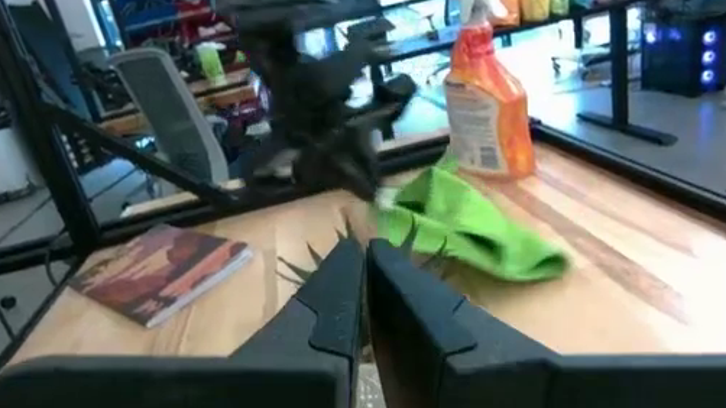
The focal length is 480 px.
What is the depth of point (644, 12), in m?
3.01
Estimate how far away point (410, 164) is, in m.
0.76
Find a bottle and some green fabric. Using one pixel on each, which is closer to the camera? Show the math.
Bottle: at (486, 96), depth: about 61.0 cm
Green fabric: at (499, 248), depth: about 45.9 cm
Depths: 45.9 < 61.0
Closer to the camera: green fabric
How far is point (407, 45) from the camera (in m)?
2.37
